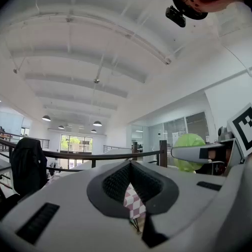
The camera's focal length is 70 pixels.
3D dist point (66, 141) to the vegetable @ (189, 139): 7.75m
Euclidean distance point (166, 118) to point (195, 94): 2.35m
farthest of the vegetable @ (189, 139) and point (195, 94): Point (195, 94)
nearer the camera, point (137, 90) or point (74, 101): Point (137, 90)
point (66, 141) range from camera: 5.57m
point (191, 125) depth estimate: 2.74m
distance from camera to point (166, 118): 3.51m
